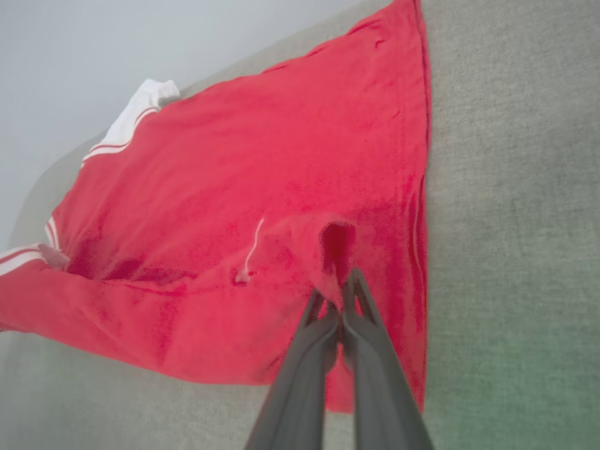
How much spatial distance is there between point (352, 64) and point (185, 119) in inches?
6.82

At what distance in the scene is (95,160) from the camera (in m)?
0.41

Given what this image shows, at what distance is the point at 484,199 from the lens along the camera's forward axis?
150 millimetres

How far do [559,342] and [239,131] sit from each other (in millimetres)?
250

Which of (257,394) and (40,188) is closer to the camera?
(257,394)

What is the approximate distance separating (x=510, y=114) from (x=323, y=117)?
0.382ft

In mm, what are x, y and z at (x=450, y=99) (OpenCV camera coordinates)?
(93, -77, 181)

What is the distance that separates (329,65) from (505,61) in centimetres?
12.0

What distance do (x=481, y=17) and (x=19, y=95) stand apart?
0.84 m

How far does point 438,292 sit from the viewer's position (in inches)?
5.81

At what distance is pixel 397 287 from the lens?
15.2 cm

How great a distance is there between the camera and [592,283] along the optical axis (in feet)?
0.38

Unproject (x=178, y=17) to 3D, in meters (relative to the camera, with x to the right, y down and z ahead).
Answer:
(-0.181, -0.311, 0.477)

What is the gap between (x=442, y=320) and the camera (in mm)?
143

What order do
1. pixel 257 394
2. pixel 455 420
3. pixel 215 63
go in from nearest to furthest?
pixel 455 420 → pixel 257 394 → pixel 215 63

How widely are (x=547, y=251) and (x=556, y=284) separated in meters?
0.01

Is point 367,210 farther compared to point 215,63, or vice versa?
point 215,63

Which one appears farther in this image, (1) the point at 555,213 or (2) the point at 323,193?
(2) the point at 323,193

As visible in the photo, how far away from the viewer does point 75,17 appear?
1.616ft

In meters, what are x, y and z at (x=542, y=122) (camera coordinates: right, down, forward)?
(0.127, -0.054, 0.148)

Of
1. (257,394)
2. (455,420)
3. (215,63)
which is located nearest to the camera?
(455,420)

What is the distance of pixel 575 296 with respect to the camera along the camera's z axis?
0.12 m

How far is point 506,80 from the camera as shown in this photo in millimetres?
167
